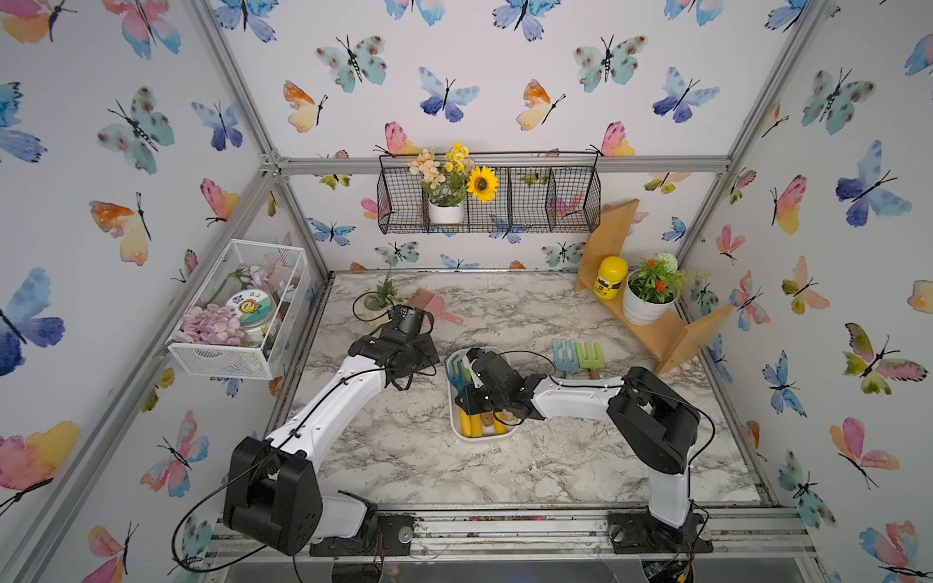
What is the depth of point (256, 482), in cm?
45.1
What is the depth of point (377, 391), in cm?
56.6
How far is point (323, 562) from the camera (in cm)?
72.6
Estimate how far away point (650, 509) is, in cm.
65.1
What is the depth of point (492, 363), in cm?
71.8
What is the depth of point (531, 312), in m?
1.13
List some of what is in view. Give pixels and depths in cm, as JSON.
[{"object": "wooden corner shelf", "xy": [666, 343], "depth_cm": 95.6}, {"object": "white pot red flowers", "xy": [651, 287], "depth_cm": 88.5}, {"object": "yellow jar", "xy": [613, 269], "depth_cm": 99.5}]
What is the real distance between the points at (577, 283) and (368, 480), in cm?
79.7
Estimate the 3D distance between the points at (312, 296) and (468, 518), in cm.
84.8
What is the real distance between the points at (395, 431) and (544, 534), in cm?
40.4
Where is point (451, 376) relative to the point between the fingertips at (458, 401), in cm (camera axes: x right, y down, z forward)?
-1.8, -5.7, 1.5
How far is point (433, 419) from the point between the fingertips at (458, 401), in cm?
8.3
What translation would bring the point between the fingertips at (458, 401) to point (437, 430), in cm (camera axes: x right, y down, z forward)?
-5.1, 7.1, -0.6
